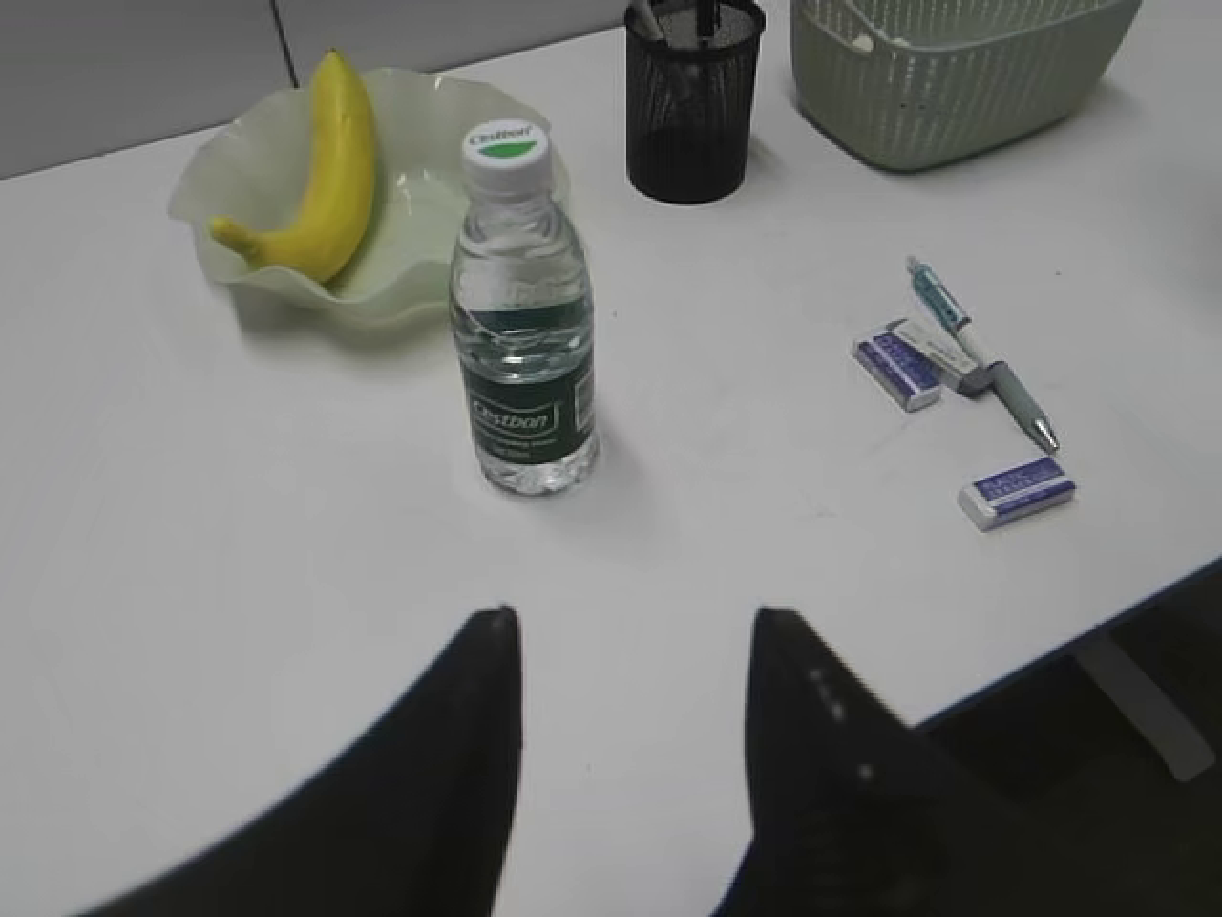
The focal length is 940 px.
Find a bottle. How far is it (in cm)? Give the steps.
Pixel: (520, 316)
Edges: (451, 310), (592, 303)
Size in pixels = √((592 − 451)² + (310 − 303)²) = 141 px
Physical size ≈ 5.6 cm
Distance = focal length × physical size / size in pixels = 940 × 5.6 / 141 = 37.3 cm
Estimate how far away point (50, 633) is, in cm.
39.4
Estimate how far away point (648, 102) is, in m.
0.549
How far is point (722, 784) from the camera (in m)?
0.350
